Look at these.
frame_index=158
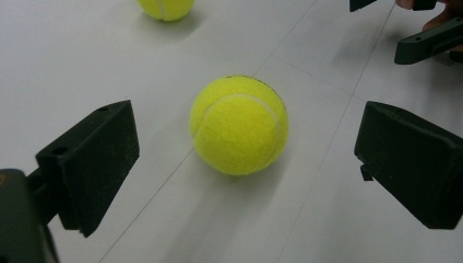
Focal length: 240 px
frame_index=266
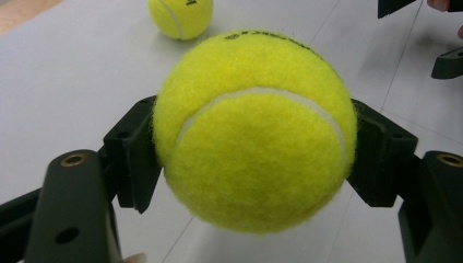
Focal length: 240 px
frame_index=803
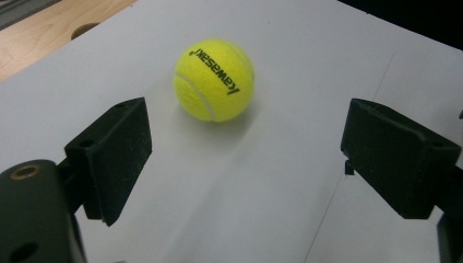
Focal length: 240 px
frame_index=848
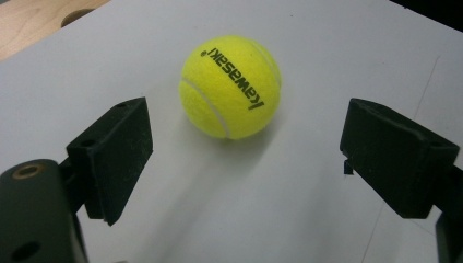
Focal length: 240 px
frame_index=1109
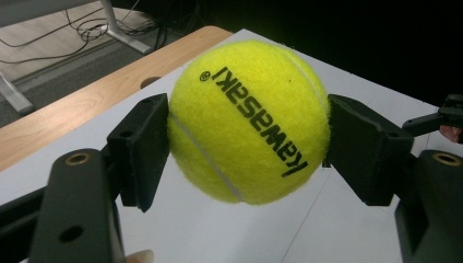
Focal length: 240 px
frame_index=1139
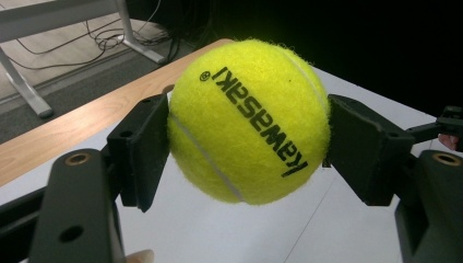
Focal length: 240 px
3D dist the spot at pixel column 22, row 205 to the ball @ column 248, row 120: 0.073 meters
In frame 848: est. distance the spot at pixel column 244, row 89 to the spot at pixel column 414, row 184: 0.084 meters
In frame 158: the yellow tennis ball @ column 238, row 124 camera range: 0.131 meters
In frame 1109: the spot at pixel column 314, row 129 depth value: 0.093 meters
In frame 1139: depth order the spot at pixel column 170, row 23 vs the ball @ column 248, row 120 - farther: The spot at pixel column 170, row 23
